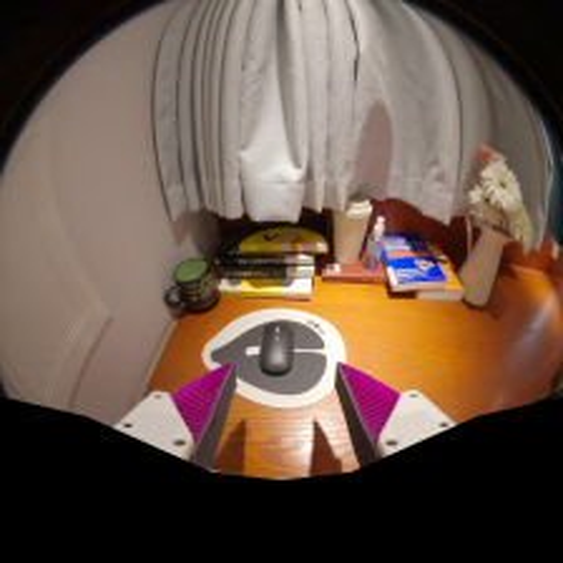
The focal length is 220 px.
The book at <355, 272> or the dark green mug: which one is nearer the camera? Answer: The book at <355, 272> and the dark green mug differ in depth, and the closer of them is the dark green mug.
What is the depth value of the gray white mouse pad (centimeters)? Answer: The picture puts the gray white mouse pad at a depth of 38.7 cm.
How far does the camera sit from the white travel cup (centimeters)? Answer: The depth of the white travel cup is 45.3 cm.
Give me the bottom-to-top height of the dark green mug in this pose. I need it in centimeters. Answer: As it sits, the dark green mug is 10.0 cm tall.
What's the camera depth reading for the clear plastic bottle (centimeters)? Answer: Along the camera's viewing axis, the clear plastic bottle is 46.7 cm out.
